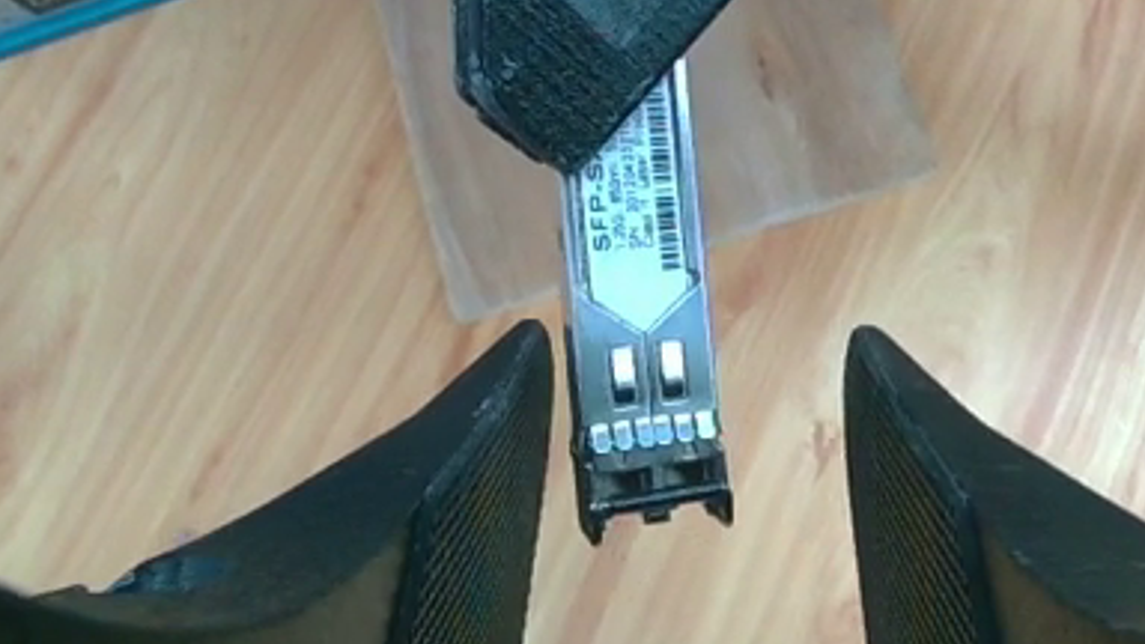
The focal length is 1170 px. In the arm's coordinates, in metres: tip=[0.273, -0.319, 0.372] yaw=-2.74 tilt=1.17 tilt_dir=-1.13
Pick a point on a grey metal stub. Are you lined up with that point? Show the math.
Grey metal stub: at (636, 305)
Going straight down, the gripper lands at: (697, 368)
Offset right in the picture ≈ -0.002 m
Offset up in the picture ≈ 0.000 m
Picture right, in the arm's axes = (cos(yaw), sin(yaw)) = (cos(-2.74), sin(-2.74)) = (-0.920, -0.391)
Picture up, in the arm's axes = (-sin(yaw), cos(yaw)) = (0.391, -0.920)
Move = offset right * picture right + offset up * picture up = -0.002 * (-0.920, -0.391) + 0.000 * (0.391, -0.920) = (0.002, 0.001) m
Target = tip + move = (0.273, -0.319) + (0.002, 0.001) = (0.275, -0.318) m
Distance to move = sqrt(0.002^2 + 0.001^2) = 0.002 m
Lined up (within 0.02 m)? 0.002 < 0.02, so yes
